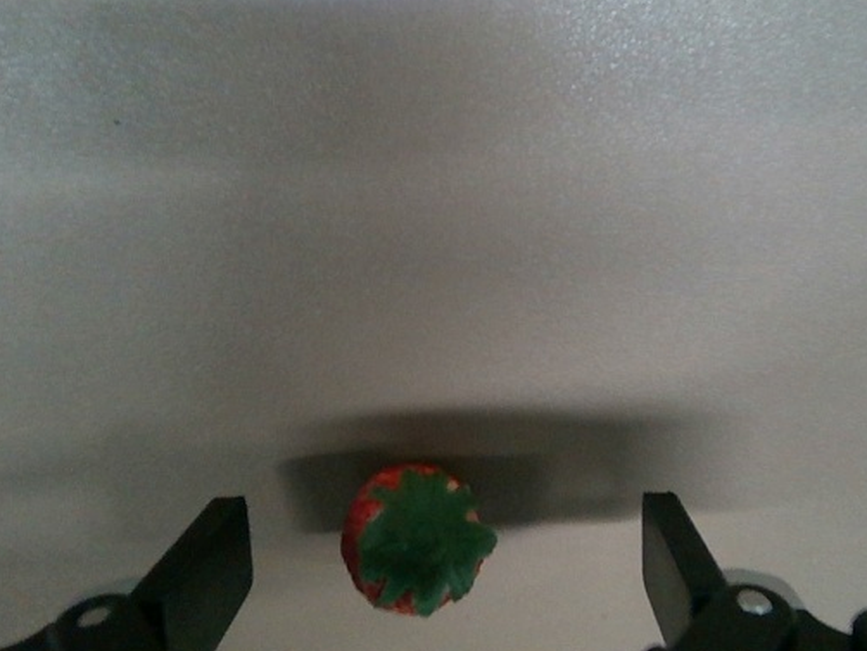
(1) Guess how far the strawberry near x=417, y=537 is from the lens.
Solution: That's 14.0 centimeters.
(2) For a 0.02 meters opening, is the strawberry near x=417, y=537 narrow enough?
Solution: No
